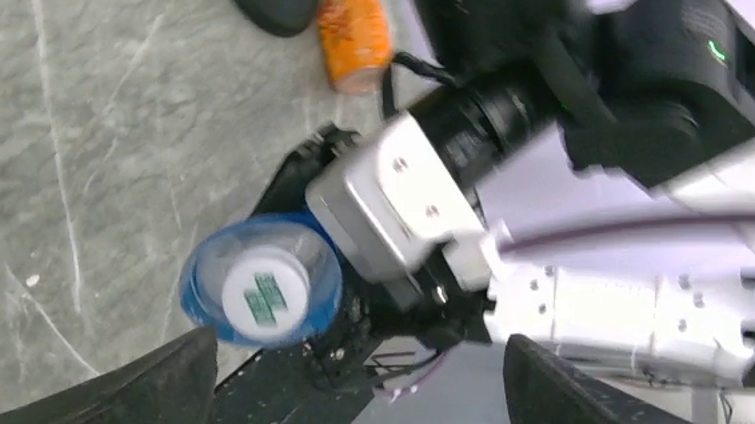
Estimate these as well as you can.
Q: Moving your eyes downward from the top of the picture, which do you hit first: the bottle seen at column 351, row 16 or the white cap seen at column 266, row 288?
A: The bottle.
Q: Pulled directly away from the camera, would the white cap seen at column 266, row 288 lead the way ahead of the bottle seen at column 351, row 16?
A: No.
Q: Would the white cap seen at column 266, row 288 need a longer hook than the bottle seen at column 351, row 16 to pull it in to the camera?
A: No.
